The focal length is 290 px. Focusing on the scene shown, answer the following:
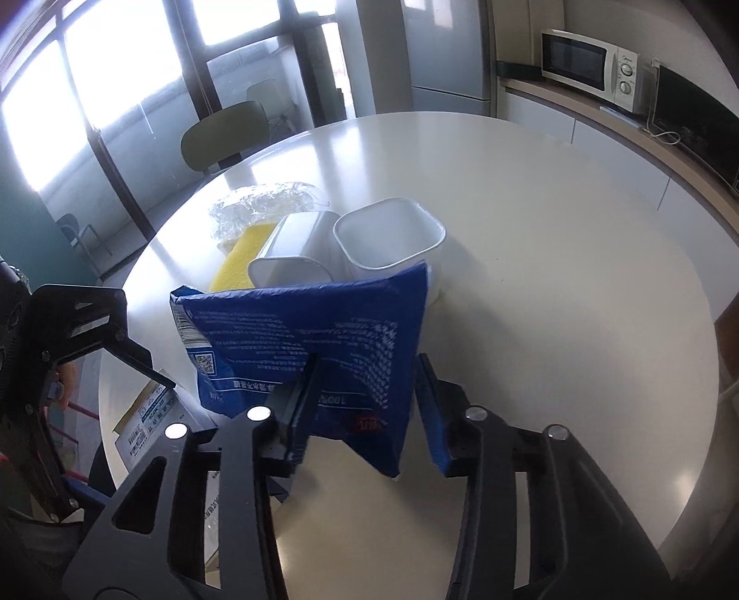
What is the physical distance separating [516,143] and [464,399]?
438 millimetres

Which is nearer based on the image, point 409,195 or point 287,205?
point 287,205

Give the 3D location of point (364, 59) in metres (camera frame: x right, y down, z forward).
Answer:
(-0.027, -1.272, 1.174)

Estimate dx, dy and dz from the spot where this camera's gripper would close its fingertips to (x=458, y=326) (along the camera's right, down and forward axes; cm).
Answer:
(5.9, -1.4, 5.5)

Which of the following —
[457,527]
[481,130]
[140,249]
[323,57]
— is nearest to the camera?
[457,527]

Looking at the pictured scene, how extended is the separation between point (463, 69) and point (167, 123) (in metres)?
1.859

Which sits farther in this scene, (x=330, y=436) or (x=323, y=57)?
(x=323, y=57)

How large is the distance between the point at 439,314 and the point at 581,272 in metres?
0.136

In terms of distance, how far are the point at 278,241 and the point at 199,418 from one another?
4.98 inches

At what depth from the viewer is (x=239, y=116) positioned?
42.49 inches

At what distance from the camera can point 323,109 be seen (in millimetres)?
1673

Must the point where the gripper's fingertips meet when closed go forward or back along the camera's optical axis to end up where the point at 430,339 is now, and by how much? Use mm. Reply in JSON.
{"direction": "forward", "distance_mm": 52}

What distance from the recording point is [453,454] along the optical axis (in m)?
0.066

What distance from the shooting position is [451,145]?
37.0cm

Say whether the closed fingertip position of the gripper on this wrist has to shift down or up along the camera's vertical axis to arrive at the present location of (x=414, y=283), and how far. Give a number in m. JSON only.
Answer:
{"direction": "up", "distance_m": 0.039}

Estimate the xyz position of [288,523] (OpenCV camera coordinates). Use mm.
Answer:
(-46, 130, 117)

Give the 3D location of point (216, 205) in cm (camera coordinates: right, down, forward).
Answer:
(-17.1, -9.8, 27.5)

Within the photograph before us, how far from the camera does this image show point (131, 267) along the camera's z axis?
166.0cm

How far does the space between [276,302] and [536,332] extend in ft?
0.540

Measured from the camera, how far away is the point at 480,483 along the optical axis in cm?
5.2

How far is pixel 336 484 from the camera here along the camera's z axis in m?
0.131

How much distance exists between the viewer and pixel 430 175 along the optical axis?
317 millimetres

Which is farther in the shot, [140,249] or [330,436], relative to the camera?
[140,249]

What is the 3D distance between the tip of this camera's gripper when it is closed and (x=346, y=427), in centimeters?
3.0

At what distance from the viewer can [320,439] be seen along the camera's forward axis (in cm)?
14.9

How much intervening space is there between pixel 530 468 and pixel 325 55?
2112 mm

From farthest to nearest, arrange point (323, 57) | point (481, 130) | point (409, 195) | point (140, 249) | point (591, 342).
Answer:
point (140, 249), point (323, 57), point (481, 130), point (409, 195), point (591, 342)
